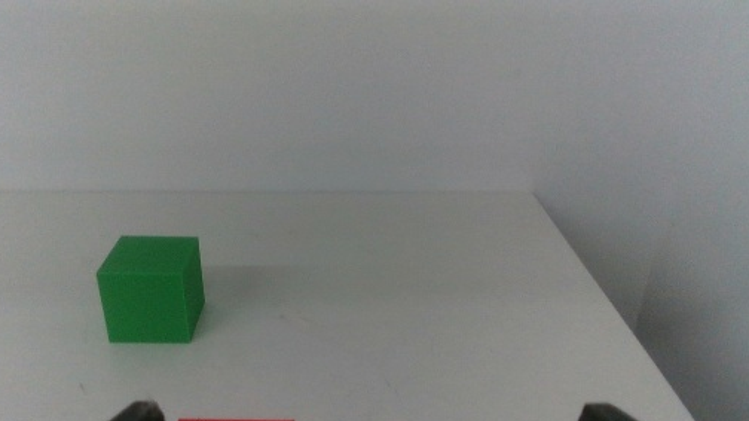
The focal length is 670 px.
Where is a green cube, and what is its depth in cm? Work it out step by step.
Position in the image: (150, 270)
Endpoints: (150, 237), (150, 341)
Size in pixels = 341 - 237 = 104 px
Physical size ≈ 6.7 cm
Distance from the camera = focal length * physical size / size in pixels = 670 * 6.7 / 104 = 43.2 cm
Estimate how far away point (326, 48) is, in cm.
57.6
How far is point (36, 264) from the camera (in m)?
0.51
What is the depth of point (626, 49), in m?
0.58
